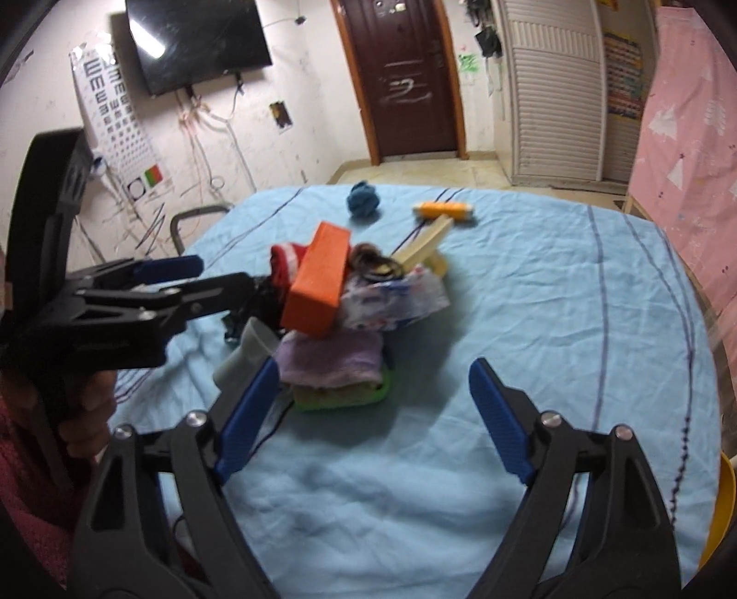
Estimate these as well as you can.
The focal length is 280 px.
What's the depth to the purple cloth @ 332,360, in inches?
That's 5 in.
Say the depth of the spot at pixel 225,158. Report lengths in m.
That's 1.15 m.
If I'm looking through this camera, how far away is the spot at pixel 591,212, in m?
It's 0.22 m away.
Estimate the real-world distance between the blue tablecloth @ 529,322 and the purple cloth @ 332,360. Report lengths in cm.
They're about 12 cm apart.
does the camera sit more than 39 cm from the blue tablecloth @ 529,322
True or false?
false
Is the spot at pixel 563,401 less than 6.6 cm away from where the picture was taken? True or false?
false
